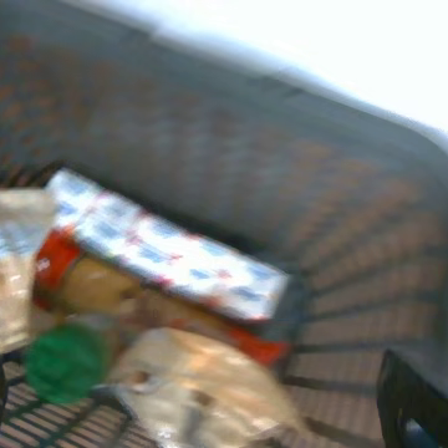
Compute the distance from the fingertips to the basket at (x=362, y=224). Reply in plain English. Estimated at 29.3 cm.
